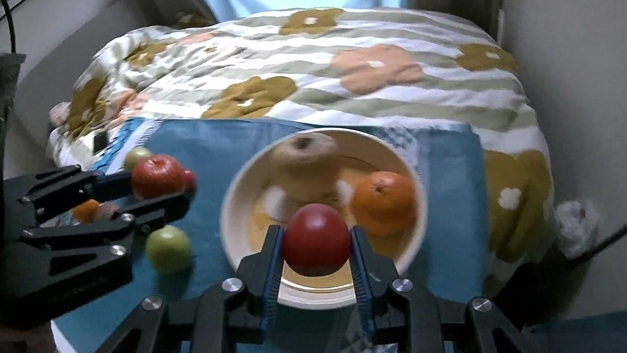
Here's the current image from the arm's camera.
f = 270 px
Comparing the real sizes of the orange at (382, 203) and the red fruit at (317, 245), the larger is the orange.
Camera depth of the orange at (382, 203) relative to the red fruit at (317, 245): farther.
The way the white bowl at (297, 291) must go, vertically in the frame, to land at the orange at (382, 203) is up.
toward the white bowl at (297, 291), the camera-relative depth direction for the red fruit at (317, 245): farther
